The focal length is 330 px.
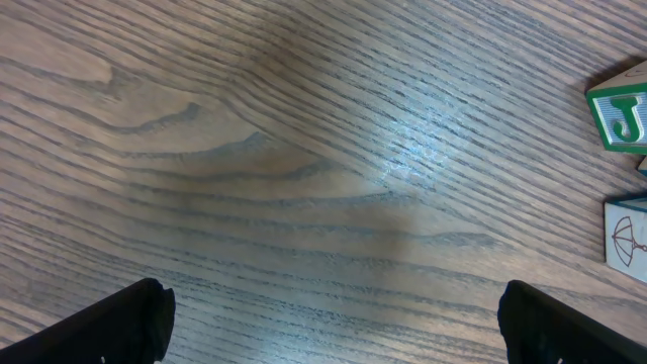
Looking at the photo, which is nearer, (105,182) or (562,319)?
(562,319)

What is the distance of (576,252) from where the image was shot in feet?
0.504

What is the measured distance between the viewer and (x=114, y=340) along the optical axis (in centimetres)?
7.3

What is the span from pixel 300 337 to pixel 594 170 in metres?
0.157

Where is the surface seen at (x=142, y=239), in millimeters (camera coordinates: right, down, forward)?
(-85, 26, 151)

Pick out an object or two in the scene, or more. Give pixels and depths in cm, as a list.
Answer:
- umbrella cube (630, 233): 13.8 cm

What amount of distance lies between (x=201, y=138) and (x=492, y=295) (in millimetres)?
154

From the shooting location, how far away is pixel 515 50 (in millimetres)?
140

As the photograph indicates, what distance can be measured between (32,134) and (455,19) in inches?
7.51

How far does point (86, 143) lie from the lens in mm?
144

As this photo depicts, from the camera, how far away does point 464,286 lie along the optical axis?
0.156m

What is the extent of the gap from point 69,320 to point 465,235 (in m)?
0.146

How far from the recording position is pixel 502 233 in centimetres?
15.2

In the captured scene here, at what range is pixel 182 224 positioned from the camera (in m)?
0.150

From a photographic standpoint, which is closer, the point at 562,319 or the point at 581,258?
the point at 562,319

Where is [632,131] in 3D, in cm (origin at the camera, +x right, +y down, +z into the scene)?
(12.1, -2.0, 12.8)

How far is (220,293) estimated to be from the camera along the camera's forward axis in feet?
0.510
